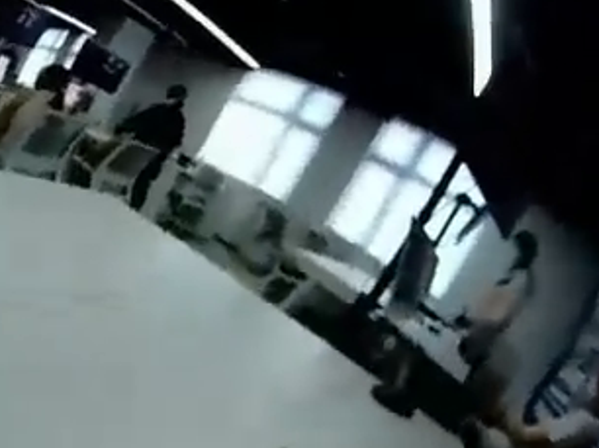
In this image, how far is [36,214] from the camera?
674 mm

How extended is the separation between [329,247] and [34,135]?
3.308m

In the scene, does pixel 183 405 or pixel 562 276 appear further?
pixel 562 276

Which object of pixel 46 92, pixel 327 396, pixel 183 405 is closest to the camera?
pixel 183 405

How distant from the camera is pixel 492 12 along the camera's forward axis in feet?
6.289

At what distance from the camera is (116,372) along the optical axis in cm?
37.0

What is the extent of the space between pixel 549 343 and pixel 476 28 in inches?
122.02

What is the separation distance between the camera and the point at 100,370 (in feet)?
1.174

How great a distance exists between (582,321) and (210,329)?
413.8cm

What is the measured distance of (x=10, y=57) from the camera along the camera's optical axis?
8.465ft

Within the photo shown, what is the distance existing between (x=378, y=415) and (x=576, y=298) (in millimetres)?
4074

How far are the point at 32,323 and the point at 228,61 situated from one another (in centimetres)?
574.3

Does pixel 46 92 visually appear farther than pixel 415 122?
No

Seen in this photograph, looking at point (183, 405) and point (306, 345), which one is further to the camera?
point (306, 345)

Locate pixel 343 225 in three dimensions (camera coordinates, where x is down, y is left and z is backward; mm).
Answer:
(17, -495, -4670)

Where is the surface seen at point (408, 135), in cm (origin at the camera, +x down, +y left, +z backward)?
(-105.3, -126.0, -465.0)

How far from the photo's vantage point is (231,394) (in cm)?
46.0

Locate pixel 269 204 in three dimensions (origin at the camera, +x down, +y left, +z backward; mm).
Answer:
(-229, 349, -4854)

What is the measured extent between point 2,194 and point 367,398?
80.7 centimetres

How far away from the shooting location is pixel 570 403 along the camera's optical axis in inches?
95.15

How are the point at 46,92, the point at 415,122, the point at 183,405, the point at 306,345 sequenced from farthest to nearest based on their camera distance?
the point at 415,122 > the point at 46,92 > the point at 306,345 > the point at 183,405

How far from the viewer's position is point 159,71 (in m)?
5.780

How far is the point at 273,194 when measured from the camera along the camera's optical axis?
16.266 ft
